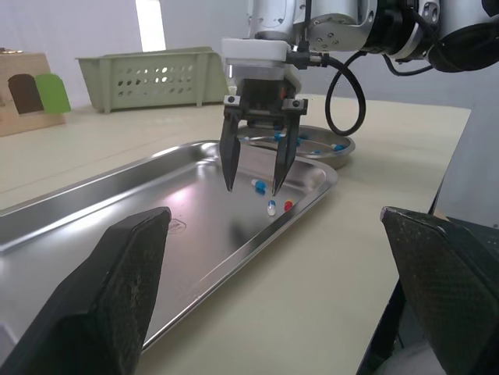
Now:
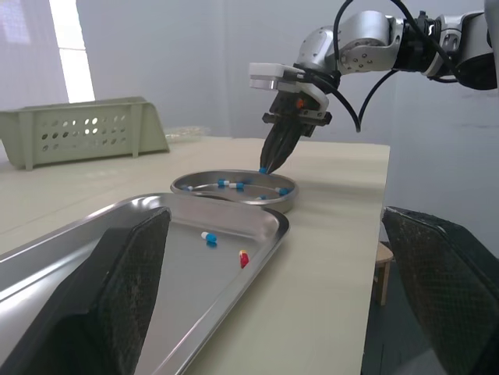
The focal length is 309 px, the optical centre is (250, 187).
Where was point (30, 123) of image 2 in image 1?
[108, 69]
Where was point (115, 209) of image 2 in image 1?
[175, 152]
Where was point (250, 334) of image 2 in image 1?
[284, 272]
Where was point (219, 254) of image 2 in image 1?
[266, 200]
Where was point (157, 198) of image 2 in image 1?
[215, 145]
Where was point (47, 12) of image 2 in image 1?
out of view
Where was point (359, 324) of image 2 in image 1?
[391, 279]
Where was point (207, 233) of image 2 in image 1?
[256, 181]
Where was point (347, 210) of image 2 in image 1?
[404, 172]
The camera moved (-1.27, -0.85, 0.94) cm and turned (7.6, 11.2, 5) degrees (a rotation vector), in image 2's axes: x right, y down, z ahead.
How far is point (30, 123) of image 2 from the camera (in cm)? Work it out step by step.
In image 1: (108, 69)
Lens distortion: small
Without the rotation = (108, 69) rotated by (-7.6, -11.2, -5) degrees = (25, 119)
Shift in x = 25 - 30 = -5 px, too small to triangulate
Depth ≈ 59.2 cm
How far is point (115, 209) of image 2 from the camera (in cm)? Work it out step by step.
In image 1: (175, 152)
Lens distortion: small
Without the rotation = (175, 152) rotated by (-7.6, -11.2, -5) degrees = (106, 202)
Shift in x = 106 - 115 = -9 px, too small to triangulate
Depth ≈ 35.3 cm
